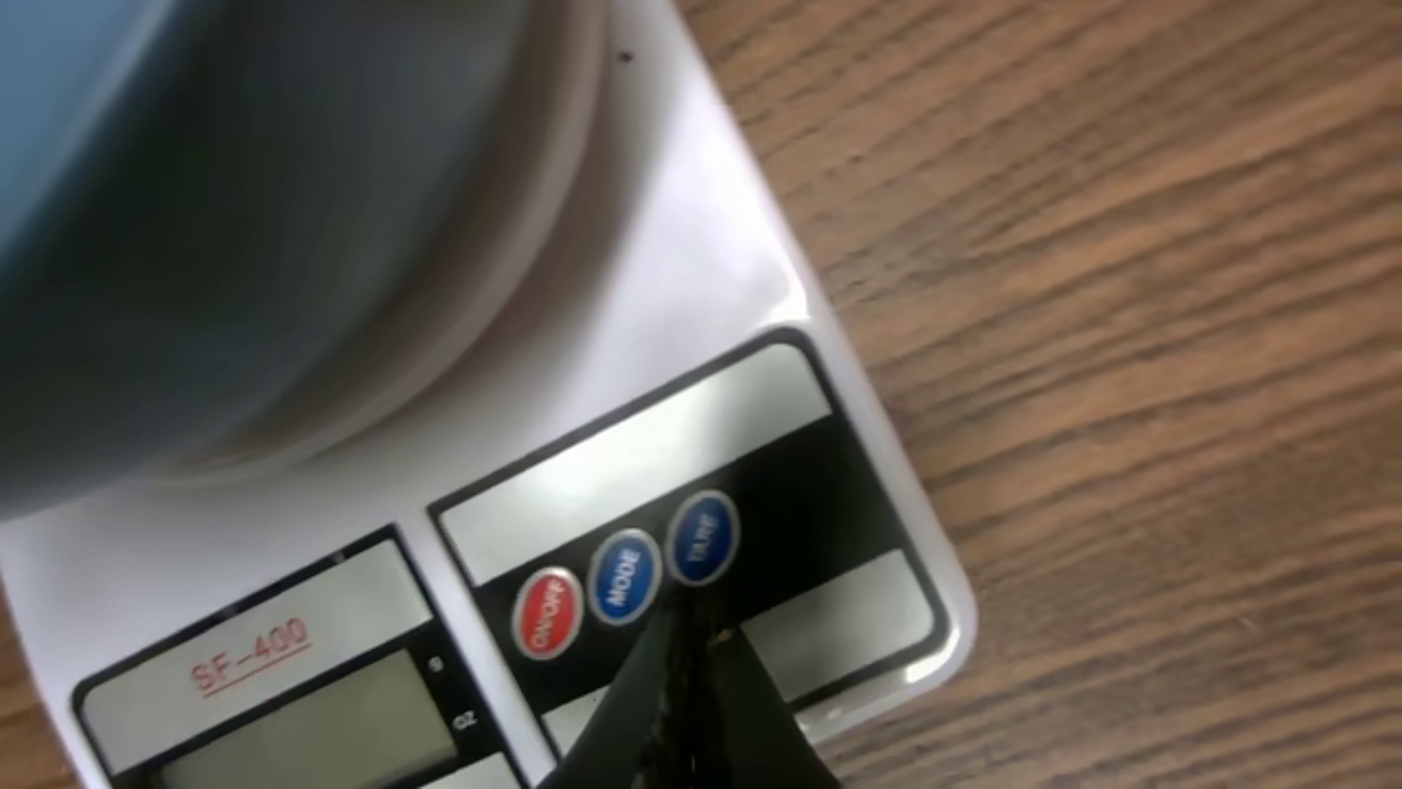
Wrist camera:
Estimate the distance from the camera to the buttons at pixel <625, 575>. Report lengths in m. 0.114 m.
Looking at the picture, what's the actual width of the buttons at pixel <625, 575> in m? 0.011 m.
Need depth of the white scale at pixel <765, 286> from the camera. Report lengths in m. 0.112 m.
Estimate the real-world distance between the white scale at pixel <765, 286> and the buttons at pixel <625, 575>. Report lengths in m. 0.051 m.
